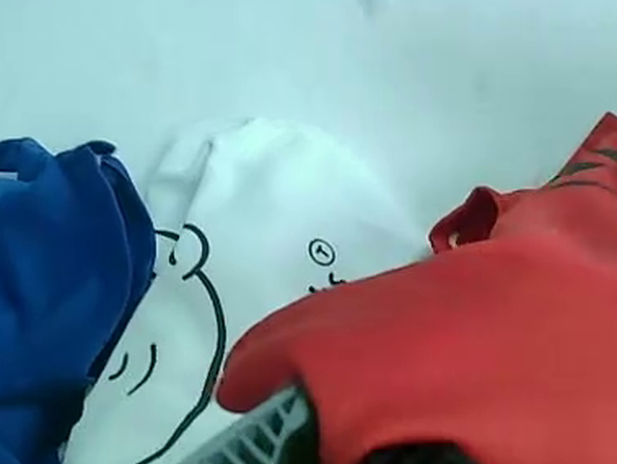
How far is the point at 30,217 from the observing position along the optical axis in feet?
1.077

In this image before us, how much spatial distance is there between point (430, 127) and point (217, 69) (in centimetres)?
11.6

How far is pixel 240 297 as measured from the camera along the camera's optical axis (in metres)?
0.274

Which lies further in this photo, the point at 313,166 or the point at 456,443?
the point at 313,166

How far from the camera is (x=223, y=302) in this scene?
273 mm

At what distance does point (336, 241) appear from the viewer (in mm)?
301

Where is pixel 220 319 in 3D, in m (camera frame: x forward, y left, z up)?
(0.271, 0.032, -0.032)

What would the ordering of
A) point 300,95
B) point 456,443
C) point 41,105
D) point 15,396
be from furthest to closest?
point 41,105 → point 300,95 → point 15,396 → point 456,443

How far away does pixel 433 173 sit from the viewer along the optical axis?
0.327m

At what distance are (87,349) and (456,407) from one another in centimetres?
20.3

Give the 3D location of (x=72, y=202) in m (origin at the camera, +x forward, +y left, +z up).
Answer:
(0.316, 0.098, 0.012)

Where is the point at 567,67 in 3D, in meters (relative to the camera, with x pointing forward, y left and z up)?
(0.318, -0.113, 0.072)

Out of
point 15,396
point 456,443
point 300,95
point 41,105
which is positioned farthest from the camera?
point 41,105

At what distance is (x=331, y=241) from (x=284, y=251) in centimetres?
2.2

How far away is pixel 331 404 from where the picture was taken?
0.373ft

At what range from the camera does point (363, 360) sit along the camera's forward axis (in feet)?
0.392

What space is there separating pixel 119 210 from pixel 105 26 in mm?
146

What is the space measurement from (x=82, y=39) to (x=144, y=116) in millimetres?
63

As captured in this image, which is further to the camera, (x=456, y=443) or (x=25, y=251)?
(x=25, y=251)

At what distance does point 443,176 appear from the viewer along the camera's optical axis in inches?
12.80

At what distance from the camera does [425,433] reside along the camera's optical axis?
0.111 metres

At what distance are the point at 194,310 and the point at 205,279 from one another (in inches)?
0.49
